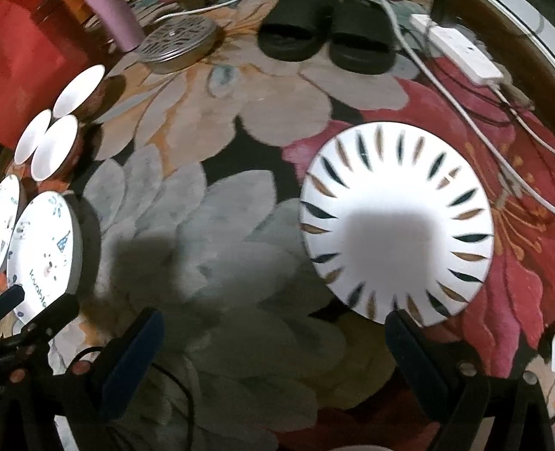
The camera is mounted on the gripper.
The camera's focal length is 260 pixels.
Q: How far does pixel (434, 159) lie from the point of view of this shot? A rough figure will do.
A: About 0.24 m.
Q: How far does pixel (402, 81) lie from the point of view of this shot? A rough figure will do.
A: About 0.30 m.
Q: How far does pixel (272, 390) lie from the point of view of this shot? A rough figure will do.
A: About 0.21 m.
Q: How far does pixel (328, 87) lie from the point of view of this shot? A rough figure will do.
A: About 0.30 m.
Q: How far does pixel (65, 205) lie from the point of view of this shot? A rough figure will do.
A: About 0.24 m.
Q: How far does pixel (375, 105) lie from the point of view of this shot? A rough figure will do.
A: About 0.29 m.
